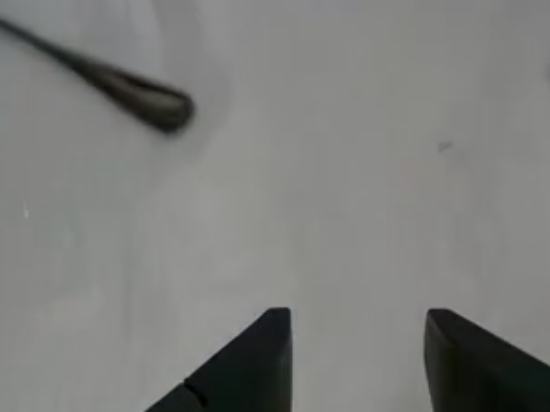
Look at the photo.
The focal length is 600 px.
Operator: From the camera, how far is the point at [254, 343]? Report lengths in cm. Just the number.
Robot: 8.9
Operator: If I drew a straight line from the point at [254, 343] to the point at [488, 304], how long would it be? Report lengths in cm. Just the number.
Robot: 11.8
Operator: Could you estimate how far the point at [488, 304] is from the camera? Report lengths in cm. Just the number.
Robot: 18.4
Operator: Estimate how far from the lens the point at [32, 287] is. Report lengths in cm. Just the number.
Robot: 22.0
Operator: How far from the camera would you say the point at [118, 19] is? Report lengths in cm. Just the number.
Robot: 27.8
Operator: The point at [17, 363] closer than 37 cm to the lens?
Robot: Yes
